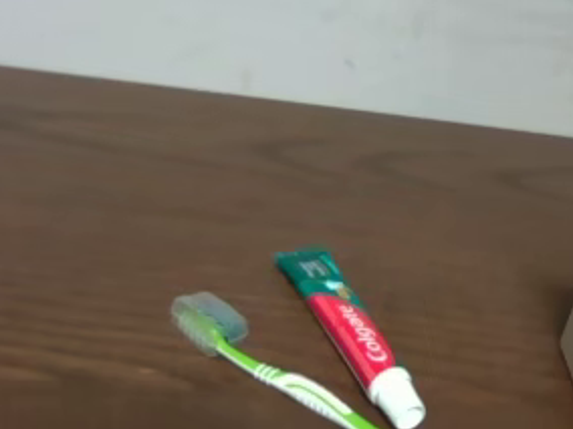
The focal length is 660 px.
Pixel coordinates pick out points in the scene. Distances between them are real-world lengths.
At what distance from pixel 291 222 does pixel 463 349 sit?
150 millimetres

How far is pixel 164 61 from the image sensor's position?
0.605 m

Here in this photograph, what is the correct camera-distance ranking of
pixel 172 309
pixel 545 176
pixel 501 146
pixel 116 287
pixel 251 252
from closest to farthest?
pixel 172 309, pixel 116 287, pixel 251 252, pixel 545 176, pixel 501 146

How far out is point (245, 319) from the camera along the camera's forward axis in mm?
362

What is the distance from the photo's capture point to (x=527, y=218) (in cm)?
46.8

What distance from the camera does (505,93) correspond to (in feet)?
1.916

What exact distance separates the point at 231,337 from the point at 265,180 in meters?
0.173

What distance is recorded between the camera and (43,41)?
1.996ft

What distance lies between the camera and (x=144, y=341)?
345mm

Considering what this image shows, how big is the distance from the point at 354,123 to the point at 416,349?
285mm

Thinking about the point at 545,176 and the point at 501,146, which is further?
the point at 501,146

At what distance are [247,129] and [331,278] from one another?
22.2cm

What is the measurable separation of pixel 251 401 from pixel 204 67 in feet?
1.202

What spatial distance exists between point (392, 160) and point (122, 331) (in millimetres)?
266

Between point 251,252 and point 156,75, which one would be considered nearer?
point 251,252

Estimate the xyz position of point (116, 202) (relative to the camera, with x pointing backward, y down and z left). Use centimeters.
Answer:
(-45.2, -0.7, 10.5)

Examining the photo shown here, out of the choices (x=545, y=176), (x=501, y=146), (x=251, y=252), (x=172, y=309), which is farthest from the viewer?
(x=501, y=146)

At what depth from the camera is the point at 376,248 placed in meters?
0.424

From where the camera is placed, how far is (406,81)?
1.930 feet

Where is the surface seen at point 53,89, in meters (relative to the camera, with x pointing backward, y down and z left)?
(-0.592, -0.102, 0.186)

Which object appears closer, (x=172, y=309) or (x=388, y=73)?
(x=172, y=309)

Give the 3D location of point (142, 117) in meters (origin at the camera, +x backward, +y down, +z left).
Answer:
(-0.559, -0.077, 0.110)

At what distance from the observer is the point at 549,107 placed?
0.586 m
